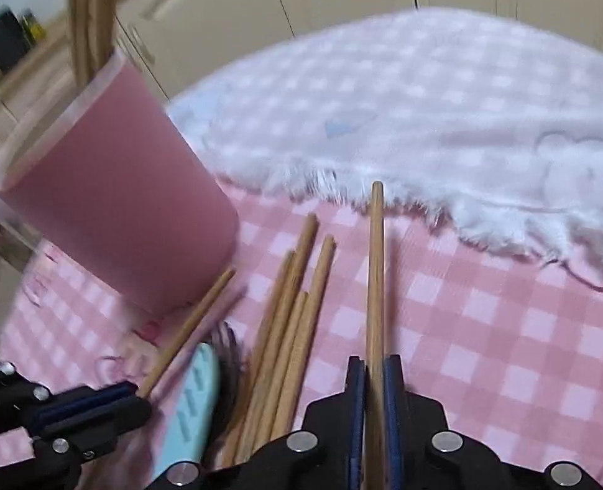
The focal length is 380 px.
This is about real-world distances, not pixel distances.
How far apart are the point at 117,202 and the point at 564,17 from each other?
0.845 metres

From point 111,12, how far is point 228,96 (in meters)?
0.162

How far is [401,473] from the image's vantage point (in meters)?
0.067

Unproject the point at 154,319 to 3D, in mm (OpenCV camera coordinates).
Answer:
(-80, 38, 193)

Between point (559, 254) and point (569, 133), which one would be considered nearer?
point (559, 254)

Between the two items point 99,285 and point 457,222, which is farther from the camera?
point 99,285

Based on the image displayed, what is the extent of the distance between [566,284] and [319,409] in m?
0.108

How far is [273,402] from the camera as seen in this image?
14.3 centimetres

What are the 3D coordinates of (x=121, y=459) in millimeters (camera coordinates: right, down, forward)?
(-96, 103, 156)

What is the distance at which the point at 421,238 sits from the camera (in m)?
0.160

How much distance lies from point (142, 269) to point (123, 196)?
0.038 metres

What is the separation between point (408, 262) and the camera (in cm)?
15.7

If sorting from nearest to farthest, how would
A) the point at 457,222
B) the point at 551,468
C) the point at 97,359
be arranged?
the point at 551,468 → the point at 457,222 → the point at 97,359

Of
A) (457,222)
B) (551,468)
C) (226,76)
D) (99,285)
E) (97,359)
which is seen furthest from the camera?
(226,76)

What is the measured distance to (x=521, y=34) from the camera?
214 millimetres

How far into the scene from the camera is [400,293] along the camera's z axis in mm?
151

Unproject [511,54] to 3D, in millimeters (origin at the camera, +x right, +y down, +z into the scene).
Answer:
(132, -131, 205)

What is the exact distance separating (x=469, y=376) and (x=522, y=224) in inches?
2.64

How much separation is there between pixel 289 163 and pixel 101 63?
0.377 feet

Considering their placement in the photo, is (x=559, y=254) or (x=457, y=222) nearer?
(x=559, y=254)

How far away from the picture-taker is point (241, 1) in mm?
928

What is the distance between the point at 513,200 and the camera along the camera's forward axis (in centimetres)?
14.9

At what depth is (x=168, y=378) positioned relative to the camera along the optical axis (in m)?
0.170
